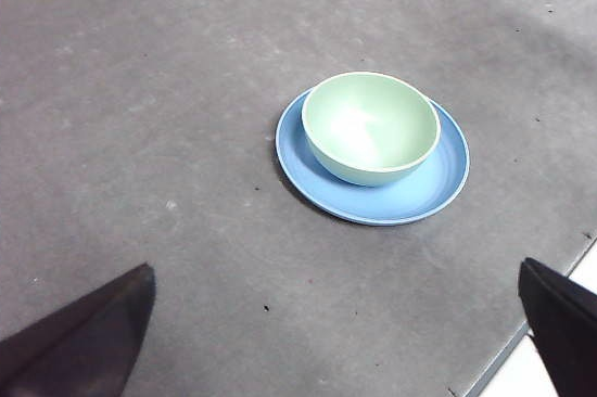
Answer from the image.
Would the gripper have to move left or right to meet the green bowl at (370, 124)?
Right
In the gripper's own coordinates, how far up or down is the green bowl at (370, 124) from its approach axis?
Down: 8.7 cm
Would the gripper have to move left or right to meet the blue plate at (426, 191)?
Right
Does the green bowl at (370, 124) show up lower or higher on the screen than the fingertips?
Higher
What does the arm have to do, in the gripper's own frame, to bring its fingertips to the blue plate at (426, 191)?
Right: 8.6 cm, down: 13.5 cm, forward: 34.6 cm
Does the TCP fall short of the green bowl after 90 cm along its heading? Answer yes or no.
No
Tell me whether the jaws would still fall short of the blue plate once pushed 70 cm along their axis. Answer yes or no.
No
